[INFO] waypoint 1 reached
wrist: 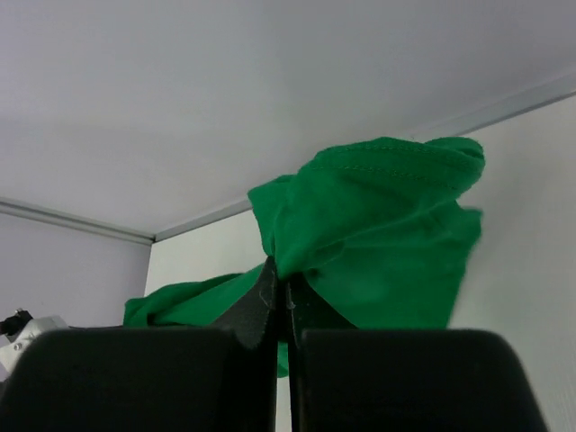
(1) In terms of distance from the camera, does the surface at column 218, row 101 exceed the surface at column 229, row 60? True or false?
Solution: true
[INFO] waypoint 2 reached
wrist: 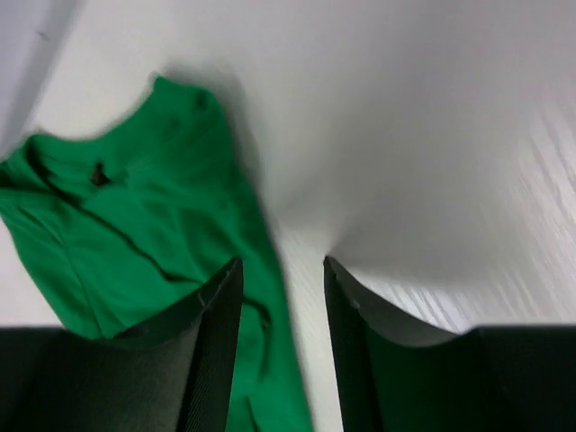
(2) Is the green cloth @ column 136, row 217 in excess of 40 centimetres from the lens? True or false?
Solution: false
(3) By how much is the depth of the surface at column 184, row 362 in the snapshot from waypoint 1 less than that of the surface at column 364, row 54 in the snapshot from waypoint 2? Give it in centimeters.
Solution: 8.9
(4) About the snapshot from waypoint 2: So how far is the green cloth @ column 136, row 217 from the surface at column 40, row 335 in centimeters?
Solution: 18.0
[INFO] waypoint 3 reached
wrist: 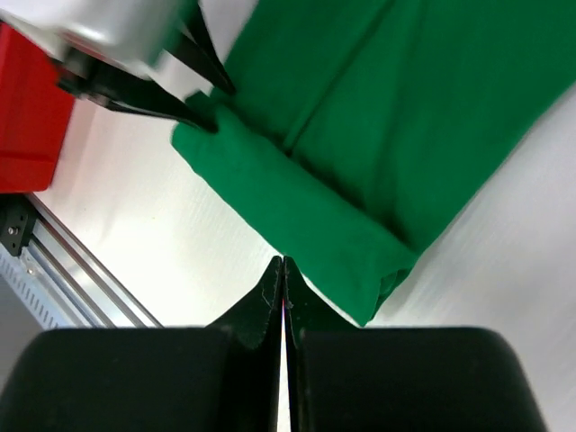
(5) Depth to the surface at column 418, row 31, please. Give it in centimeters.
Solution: 20.8
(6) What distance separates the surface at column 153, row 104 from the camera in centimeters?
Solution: 20.1
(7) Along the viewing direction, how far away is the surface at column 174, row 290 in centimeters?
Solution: 32.0
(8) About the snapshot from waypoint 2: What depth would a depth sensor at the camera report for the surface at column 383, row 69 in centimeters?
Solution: 12.1
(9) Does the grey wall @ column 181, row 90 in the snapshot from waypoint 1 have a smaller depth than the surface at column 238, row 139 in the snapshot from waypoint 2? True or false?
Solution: false
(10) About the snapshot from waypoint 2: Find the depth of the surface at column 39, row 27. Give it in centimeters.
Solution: 19.9
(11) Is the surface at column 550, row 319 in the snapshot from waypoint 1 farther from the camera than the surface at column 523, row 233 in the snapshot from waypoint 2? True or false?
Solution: true
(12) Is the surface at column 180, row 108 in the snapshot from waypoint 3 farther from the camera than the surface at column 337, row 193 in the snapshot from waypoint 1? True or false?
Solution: true
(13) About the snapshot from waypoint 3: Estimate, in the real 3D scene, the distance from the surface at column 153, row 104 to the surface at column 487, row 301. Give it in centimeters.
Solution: 22.5
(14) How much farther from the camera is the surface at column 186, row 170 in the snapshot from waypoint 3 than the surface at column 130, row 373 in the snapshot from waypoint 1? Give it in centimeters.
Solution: 27.4
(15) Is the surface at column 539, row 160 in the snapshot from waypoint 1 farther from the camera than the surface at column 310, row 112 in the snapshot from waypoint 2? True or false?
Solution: true
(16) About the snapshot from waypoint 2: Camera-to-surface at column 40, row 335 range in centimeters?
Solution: 3.4
